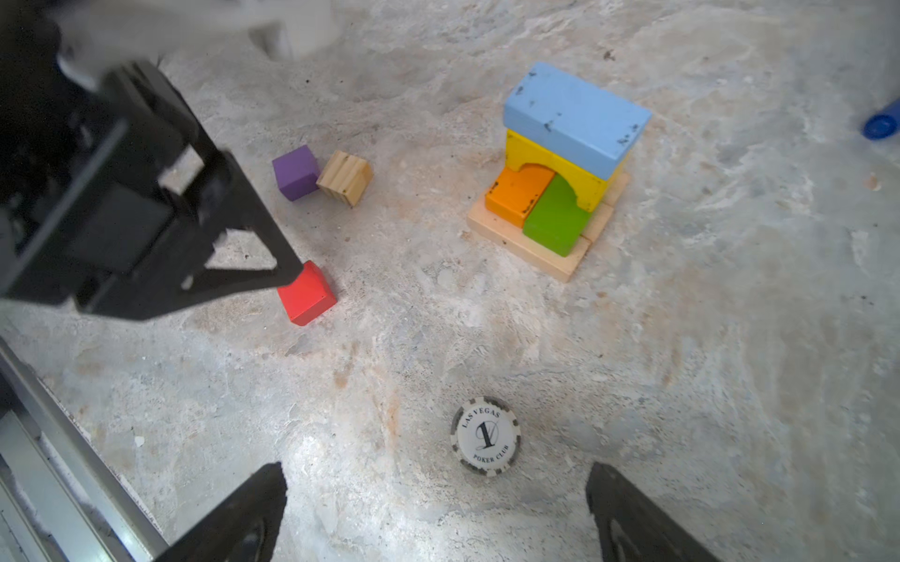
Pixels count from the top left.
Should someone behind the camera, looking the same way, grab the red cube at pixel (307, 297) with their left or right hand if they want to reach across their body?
Right
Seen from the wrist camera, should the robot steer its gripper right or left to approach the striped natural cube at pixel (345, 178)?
Left
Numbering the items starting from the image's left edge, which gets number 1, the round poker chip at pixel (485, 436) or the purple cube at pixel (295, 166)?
The purple cube
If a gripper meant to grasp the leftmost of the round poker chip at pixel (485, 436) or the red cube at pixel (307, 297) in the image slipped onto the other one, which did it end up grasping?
The round poker chip
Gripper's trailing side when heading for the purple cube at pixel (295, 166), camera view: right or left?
Right
